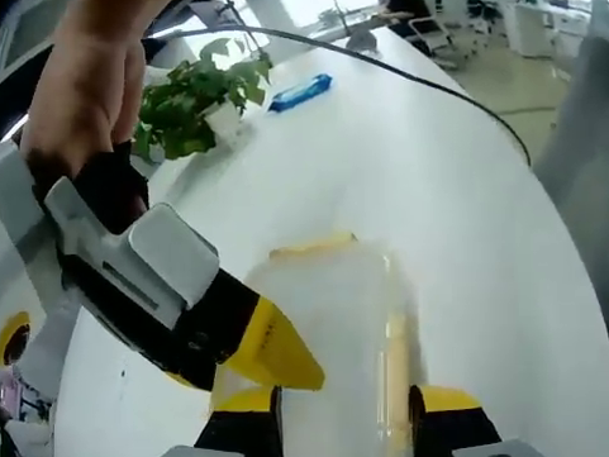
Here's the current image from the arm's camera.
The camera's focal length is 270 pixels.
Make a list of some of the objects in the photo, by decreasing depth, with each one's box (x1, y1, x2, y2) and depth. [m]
1. blue plastic packet: [268, 73, 332, 113], 0.581 m
2. green potted plant: [133, 38, 271, 161], 0.449 m

